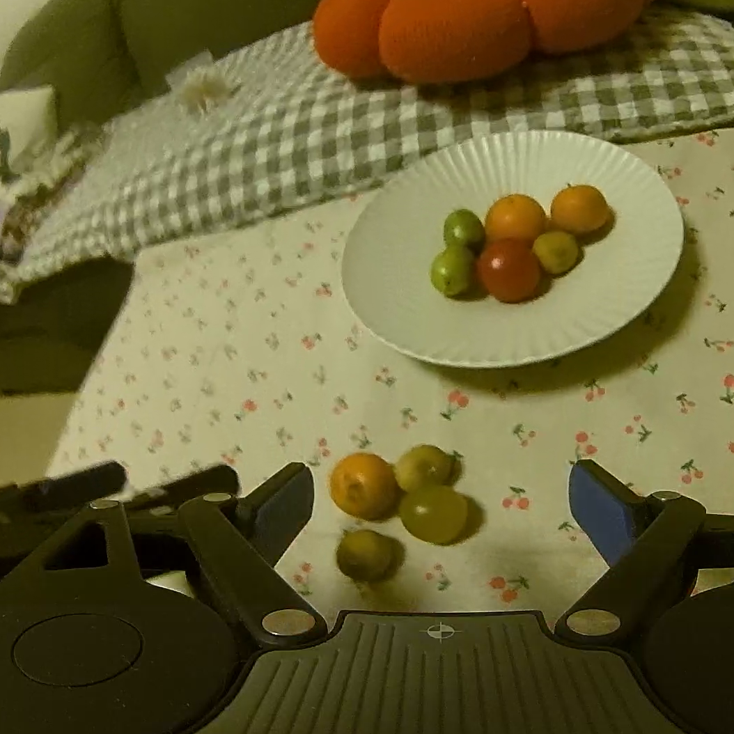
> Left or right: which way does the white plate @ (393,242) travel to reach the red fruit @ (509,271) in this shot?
right
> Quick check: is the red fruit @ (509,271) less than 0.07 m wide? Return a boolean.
true
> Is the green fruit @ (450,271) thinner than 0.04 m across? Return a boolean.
true
